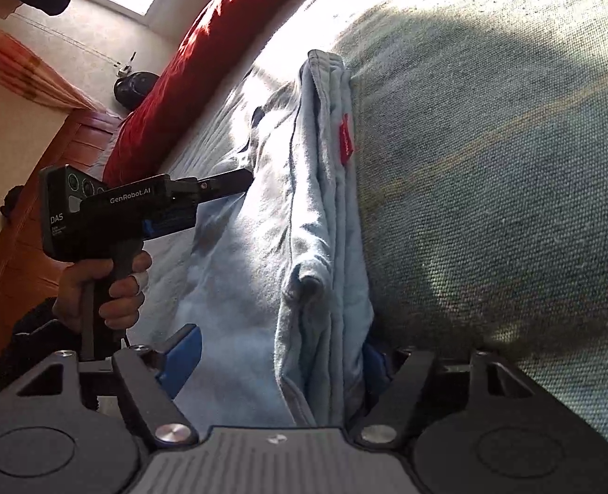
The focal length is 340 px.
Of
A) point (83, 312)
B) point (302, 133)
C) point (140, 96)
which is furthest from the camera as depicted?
point (140, 96)

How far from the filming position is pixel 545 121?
9.6 centimetres

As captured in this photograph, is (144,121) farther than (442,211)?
Yes

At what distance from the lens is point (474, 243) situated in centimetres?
10.7

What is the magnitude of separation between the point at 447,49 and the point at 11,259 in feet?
5.34

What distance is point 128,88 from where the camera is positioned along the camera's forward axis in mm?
1770

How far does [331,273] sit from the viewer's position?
12.6 cm

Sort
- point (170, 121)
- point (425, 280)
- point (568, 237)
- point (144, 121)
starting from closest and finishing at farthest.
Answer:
point (568, 237) → point (425, 280) → point (170, 121) → point (144, 121)

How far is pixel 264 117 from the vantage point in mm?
269

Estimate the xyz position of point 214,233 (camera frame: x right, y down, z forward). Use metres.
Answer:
(-0.069, -0.011, 0.265)

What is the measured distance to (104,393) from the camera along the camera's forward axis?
7.2cm

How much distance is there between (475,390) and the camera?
67 mm

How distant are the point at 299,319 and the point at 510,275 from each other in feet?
0.24

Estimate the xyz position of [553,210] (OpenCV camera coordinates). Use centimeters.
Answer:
(7.7, -1.2, 8.7)

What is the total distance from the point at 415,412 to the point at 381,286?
0.07 m

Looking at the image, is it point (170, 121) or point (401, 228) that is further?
point (170, 121)

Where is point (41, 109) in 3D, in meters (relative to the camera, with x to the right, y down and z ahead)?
(-1.446, -0.790, 1.440)

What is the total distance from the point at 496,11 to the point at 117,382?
0.714 ft

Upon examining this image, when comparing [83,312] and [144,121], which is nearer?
[83,312]

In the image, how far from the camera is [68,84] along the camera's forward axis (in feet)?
4.80

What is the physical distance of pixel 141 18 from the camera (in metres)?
2.13

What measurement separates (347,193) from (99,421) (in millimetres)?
136

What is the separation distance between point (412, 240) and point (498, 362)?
0.06m
